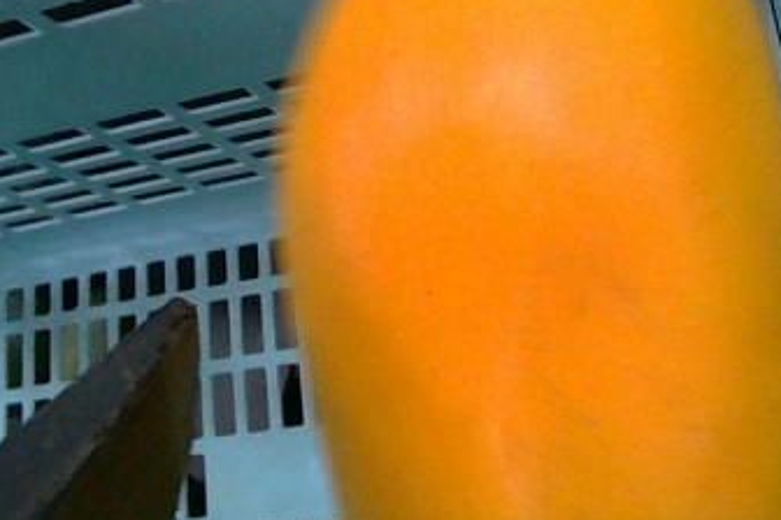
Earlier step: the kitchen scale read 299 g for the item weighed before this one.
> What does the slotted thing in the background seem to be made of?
Plastic
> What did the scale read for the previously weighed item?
299 g
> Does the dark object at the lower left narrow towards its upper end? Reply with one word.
Yes
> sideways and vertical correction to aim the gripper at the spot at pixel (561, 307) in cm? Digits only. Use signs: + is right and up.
+0.3, +1.0
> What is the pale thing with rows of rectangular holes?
A plastic basket or crate
